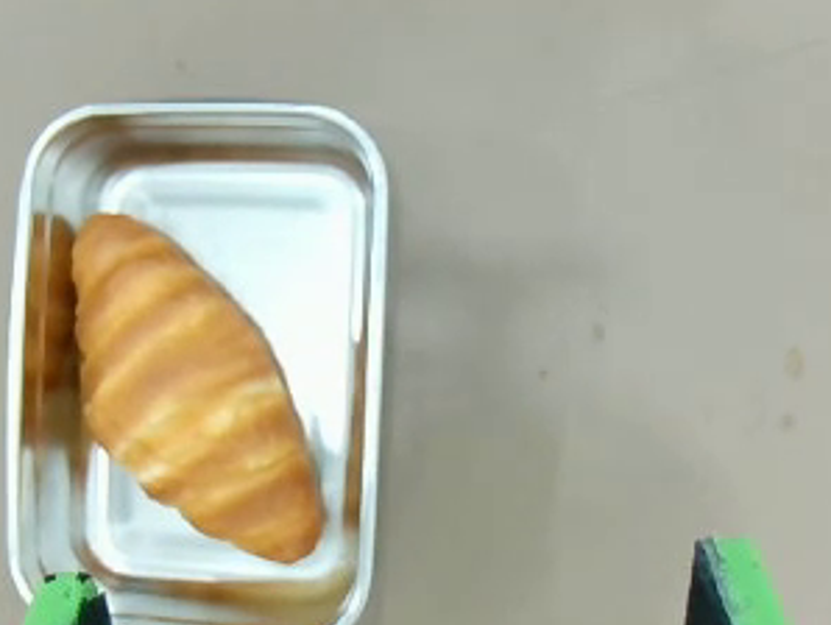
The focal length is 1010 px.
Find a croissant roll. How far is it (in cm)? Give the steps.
Pixel: (179, 380)
Endpoints: (73, 279), (322, 527)
Apparent size = sqrt((322 - 73)**2 + (527 - 279)**2) = 351 px
Actual size ~ 13.0 cm
Distance from the camera = focal length * actual size / apparent size = 1010 * 13.0 / 351 = 37.4 cm
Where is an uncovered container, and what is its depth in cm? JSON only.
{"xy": [266, 188], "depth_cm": 38.5}
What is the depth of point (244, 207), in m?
0.385
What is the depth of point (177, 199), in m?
0.387
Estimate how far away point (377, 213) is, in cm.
36.0
